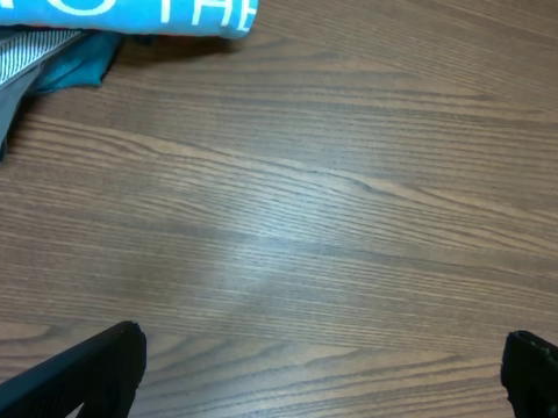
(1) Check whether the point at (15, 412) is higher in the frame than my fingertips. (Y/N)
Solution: N.
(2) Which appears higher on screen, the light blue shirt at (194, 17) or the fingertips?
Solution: In the photo, the light blue shirt at (194, 17) appears higher than the fingertips.
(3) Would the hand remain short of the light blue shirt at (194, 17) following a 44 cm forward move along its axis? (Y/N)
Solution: N.
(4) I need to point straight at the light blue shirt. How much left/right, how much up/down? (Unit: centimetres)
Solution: Needs 9.7 cm to the left and 7.8 cm up to point at the light blue shirt.
